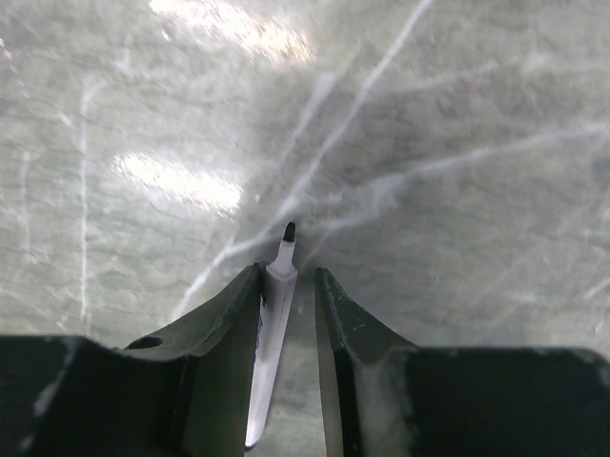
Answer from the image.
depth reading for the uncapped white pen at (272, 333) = 0.161 metres
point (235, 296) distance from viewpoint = 0.106 metres
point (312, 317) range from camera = 0.159 metres
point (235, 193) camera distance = 0.142 metres
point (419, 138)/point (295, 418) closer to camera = point (419, 138)
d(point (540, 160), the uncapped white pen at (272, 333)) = 0.126 metres
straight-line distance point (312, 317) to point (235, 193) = 0.062 metres
